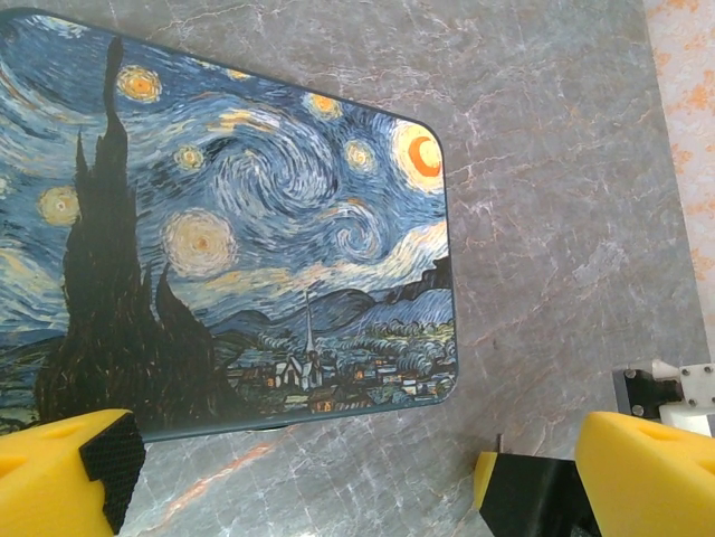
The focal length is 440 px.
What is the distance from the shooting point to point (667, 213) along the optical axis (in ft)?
1.637

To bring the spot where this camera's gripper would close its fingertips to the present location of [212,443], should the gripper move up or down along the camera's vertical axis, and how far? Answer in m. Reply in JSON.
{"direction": "down", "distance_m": 0.047}

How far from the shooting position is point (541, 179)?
0.379 meters

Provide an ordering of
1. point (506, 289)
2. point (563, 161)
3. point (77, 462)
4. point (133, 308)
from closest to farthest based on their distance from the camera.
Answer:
1. point (77, 462)
2. point (133, 308)
3. point (506, 289)
4. point (563, 161)

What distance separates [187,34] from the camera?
0.232m

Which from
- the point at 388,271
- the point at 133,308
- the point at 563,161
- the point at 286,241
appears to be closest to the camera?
the point at 133,308

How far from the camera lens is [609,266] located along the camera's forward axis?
414 mm

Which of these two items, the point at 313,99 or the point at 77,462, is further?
the point at 313,99

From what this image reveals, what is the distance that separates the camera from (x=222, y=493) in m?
0.205

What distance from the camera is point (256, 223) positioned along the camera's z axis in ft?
0.510

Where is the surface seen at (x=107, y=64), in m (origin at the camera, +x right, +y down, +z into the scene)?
(-0.077, -0.065, 0.137)

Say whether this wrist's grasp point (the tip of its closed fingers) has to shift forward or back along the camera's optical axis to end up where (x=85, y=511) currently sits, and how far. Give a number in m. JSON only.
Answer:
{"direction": "back", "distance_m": 0.017}

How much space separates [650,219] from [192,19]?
0.483 m

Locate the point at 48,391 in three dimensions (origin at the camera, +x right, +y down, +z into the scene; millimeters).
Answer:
(-82, 33, 117)

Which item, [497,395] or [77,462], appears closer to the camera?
[77,462]

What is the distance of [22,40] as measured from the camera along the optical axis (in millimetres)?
126

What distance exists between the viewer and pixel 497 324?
1.052 feet

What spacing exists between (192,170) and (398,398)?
115 millimetres

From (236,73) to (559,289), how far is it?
312 millimetres

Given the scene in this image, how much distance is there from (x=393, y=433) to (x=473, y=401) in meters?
0.068

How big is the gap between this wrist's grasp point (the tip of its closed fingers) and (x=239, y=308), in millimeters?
70

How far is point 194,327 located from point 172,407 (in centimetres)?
2.5

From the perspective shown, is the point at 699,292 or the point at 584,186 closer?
the point at 584,186

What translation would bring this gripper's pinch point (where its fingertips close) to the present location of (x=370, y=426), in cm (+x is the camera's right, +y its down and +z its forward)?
(0.9, 5.5, 15.8)

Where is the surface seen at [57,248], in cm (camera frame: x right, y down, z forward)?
(-8.3, -0.6, 12.3)

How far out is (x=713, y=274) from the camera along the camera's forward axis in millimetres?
526

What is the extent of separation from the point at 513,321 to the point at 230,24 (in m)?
0.273
